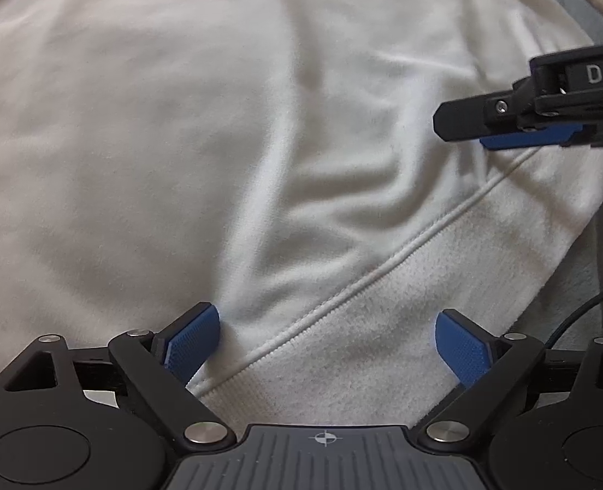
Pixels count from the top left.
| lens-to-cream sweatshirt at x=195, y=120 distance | 17.8 cm |
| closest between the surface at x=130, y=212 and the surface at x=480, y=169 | the surface at x=130, y=212 |
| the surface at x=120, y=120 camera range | 17.0 cm |
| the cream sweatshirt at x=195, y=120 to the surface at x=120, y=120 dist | 3.5 cm |
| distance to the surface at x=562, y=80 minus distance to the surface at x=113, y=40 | -8.5 cm |
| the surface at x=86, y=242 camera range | 14.8 cm |
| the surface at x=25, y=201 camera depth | 14.7 cm |
